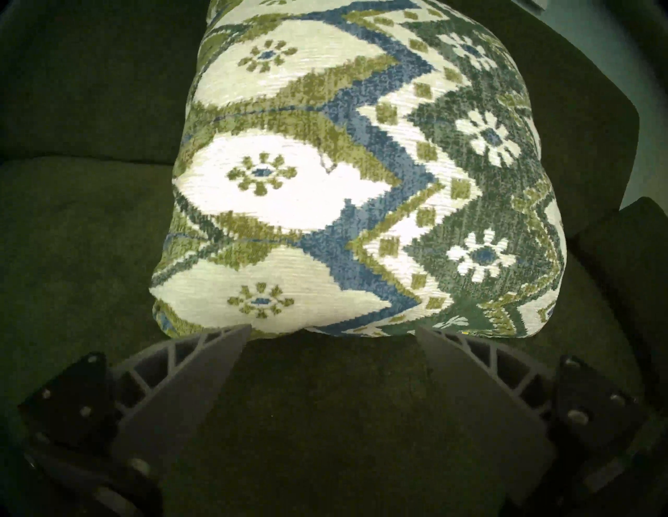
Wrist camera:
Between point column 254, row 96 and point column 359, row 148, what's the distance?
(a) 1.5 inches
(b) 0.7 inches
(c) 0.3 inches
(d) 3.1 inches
d
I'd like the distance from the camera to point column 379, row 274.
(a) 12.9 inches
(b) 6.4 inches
b
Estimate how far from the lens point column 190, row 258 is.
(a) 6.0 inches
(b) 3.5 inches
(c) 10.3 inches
a
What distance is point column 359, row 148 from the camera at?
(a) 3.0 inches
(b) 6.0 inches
b
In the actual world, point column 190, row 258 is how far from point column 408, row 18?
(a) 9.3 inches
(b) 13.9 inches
a
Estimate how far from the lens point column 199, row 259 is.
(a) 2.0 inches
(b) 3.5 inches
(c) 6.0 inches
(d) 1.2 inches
c
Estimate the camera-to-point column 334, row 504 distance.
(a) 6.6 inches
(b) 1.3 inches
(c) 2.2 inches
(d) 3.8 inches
a
